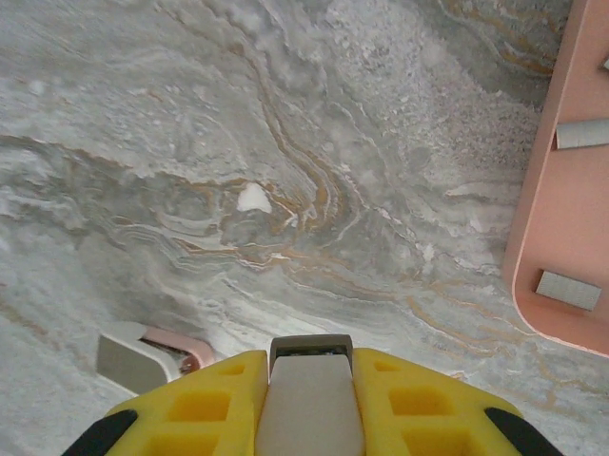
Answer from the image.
closer: the spot at (x=588, y=205) or the spot at (x=97, y=44)	The spot at (x=588, y=205)
deeper object, the spot at (x=475, y=53) vs the spot at (x=108, y=95)	The spot at (x=108, y=95)
direct distance the spot at (x=97, y=44)–the spot at (x=475, y=53)	23.5 centimeters
the spot at (x=410, y=72) distance from viewpoint	20.0 centimeters
camera-to-spot at (x=62, y=117) distance	25.3 centimeters
